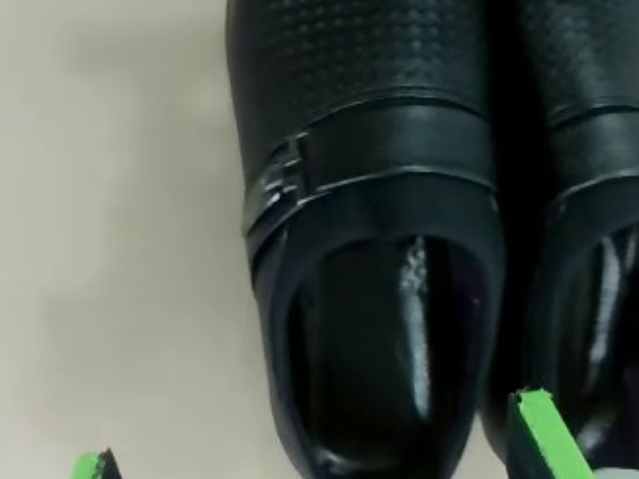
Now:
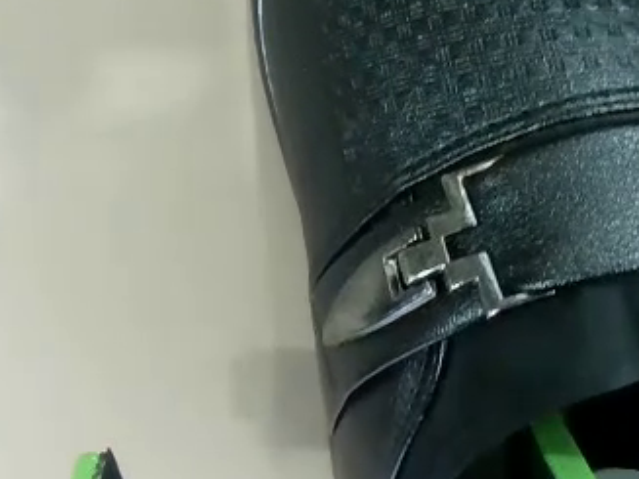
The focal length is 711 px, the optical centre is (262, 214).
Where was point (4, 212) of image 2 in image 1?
[76, 169]
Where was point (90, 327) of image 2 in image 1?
[125, 246]
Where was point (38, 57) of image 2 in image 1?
[99, 76]
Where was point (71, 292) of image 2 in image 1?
[114, 222]
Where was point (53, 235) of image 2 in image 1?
[105, 185]
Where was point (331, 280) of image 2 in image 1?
[247, 201]
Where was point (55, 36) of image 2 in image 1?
[109, 64]
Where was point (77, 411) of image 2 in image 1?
[114, 304]
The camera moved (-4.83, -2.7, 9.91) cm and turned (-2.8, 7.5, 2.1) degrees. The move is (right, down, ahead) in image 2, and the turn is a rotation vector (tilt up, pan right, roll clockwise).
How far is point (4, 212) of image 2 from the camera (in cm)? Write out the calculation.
In image 1: (76, 169)
Lens distortion: too large to triangulate
Depth by eye: about 16.6 cm
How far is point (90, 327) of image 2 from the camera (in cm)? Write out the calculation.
In image 1: (125, 246)
Lens distortion: small
Without the rotation = (125, 246) rotated by (2.8, -7.5, -2.1) degrees = (26, 219)
Disparity in y = 219 - 327 = -108 px
Pixels from centre = 219 - 214 = 5 px
Depth = (focal length * move down - pixels from centre * move ahead) / disparity = (711 * (-2.7) - 5 * 9.91) / (-108) = (-1919.7 - 49.55) / (-108) = -1969.25 / (-108) = 18.2 cm
